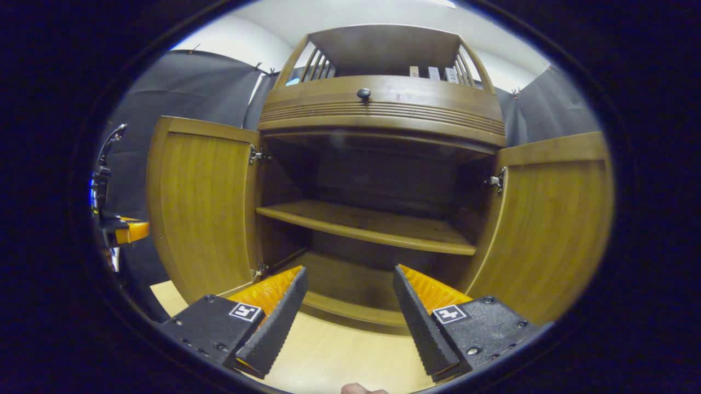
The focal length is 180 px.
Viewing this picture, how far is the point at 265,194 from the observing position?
414mm

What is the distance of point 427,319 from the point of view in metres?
0.065

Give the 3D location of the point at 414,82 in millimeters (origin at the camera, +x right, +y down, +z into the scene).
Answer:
(116, -247, 238)

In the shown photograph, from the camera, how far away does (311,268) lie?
56.8cm

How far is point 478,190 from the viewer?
0.298m

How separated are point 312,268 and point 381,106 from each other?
1.905ft

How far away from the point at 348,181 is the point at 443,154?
0.337m

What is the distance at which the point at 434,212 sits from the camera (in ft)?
1.732

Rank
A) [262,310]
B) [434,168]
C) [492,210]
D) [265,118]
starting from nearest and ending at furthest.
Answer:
[262,310] < [492,210] < [265,118] < [434,168]

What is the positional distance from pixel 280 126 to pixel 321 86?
133mm

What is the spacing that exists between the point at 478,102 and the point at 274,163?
49.4 cm

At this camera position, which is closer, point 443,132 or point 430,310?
point 430,310

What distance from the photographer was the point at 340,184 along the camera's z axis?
611 mm

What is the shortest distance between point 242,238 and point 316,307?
0.891ft

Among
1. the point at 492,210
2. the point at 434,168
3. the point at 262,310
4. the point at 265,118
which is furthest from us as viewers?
the point at 434,168

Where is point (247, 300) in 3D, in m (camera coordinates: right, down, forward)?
(-0.065, 0.070, 0.078)

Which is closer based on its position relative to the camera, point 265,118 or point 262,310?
point 262,310

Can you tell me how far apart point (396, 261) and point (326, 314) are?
0.333 m

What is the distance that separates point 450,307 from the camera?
6.5cm

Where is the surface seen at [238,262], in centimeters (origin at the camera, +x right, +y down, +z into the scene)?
(-28.5, 17.7, 35.1)

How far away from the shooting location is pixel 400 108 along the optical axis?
9.80 inches

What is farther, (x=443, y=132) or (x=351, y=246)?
(x=351, y=246)

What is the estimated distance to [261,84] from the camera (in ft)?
2.993
